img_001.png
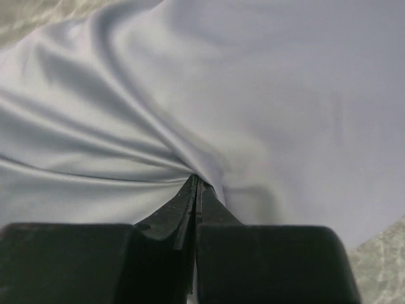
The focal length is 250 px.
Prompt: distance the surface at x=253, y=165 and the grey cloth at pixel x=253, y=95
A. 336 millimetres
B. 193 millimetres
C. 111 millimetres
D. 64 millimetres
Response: D.

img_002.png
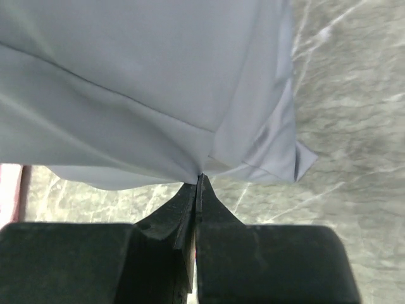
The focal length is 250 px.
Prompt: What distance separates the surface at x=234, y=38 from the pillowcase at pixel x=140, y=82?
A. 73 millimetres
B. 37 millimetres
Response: A.

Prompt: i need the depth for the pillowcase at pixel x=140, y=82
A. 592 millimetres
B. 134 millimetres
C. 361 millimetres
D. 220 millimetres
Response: B.

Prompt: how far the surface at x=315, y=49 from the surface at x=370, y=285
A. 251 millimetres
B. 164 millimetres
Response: A.

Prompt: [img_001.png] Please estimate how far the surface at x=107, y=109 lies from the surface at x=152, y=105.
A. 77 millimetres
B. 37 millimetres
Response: B.

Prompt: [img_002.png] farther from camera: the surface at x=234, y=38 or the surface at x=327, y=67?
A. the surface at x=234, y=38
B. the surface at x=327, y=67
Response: B.

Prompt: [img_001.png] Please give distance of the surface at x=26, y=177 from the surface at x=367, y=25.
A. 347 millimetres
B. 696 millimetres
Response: A.

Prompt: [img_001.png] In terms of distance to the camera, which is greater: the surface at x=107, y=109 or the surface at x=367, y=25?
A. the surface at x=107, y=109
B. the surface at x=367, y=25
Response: B.

